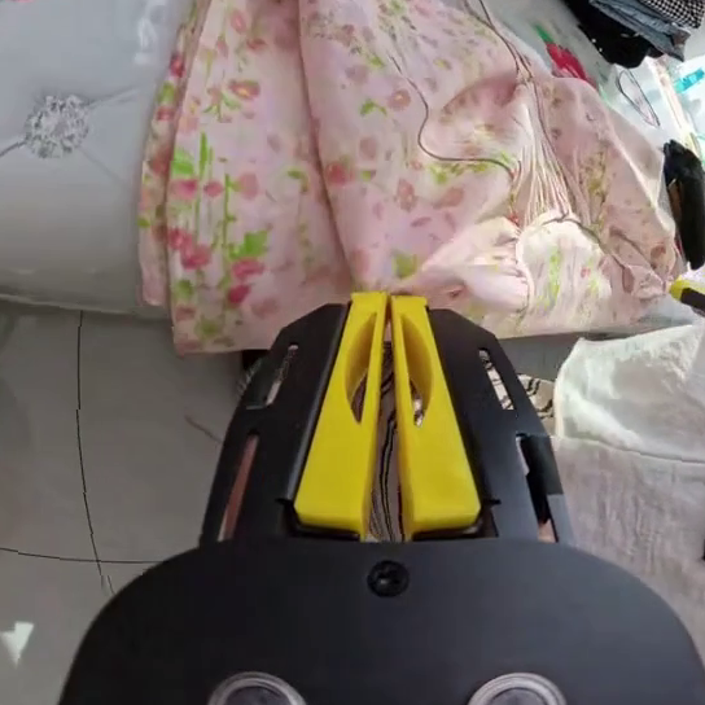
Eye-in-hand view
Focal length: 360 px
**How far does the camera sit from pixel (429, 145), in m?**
About 0.198 meters from the camera.

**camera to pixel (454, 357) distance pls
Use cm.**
Roughly 9.4 centimeters from the viewpoint.

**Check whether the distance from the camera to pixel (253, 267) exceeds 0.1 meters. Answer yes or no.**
Yes.

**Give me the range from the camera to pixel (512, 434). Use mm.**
Approximately 75 millimeters.

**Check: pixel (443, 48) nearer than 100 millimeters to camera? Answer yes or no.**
No.

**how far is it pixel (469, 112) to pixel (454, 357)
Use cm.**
They're about 24.8 centimeters apart.

